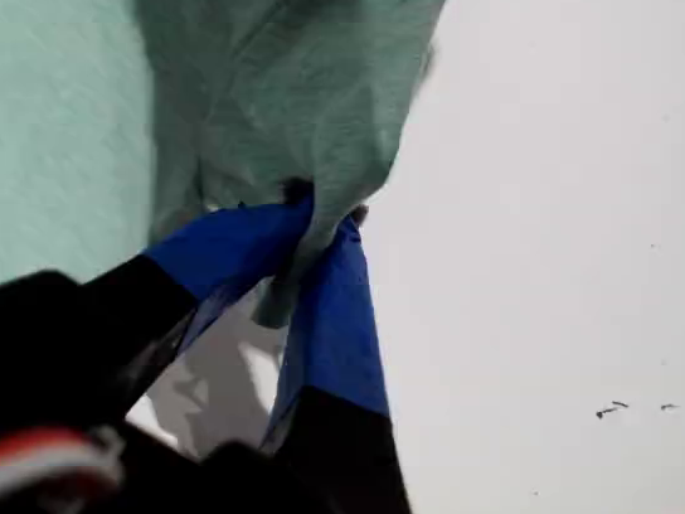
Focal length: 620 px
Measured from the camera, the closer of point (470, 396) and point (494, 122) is point (494, 122).
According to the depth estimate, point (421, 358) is 7.9 inches from the camera.
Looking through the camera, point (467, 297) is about 7.4 inches away.
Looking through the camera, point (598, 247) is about 7.0 inches away.
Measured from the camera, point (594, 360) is 7.5 inches away.
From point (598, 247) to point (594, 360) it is 1.5 inches.
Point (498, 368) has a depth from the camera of 7.8 inches.
